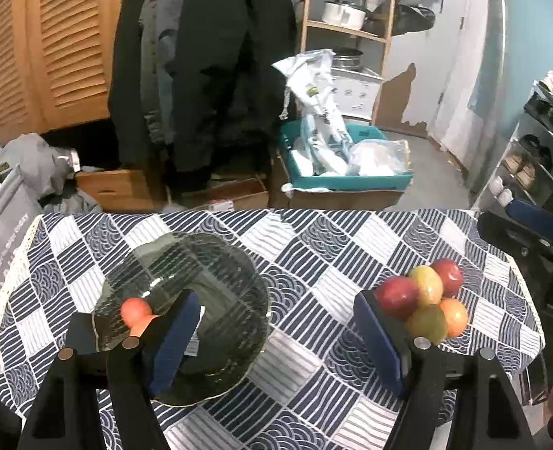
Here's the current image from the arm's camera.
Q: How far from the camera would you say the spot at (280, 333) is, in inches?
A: 11.5 in.
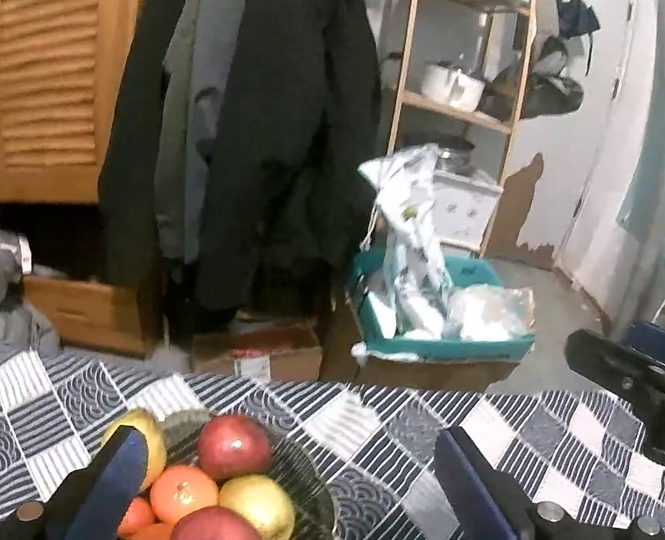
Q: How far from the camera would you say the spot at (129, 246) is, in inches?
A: 24.4 in.
